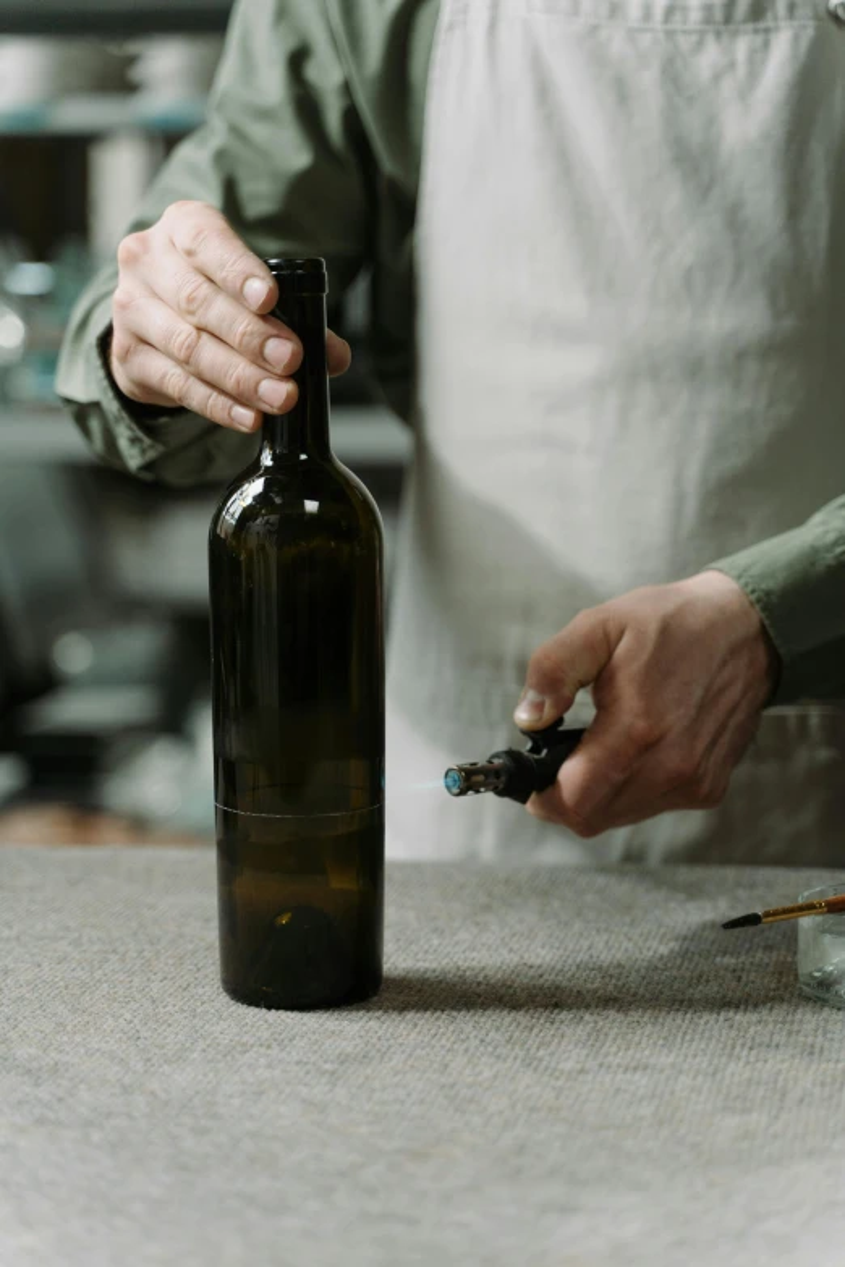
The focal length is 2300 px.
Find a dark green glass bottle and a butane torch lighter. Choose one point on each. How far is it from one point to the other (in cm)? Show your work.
Dark green glass bottle: at (300, 699), depth: about 93.6 cm
Butane torch lighter: at (517, 766), depth: about 103.7 cm
Gap across the image: about 9.8 cm
Depth gap = 103.7 - 93.6 = 10.1 cm
Straight-line distance = sqrt(gap across the image^2 + depth gap^2) = sqrt(9.8^2 + 10.1^2) = 14.1 cm
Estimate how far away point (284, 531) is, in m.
0.937
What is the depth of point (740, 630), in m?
1.132
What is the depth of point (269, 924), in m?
0.955
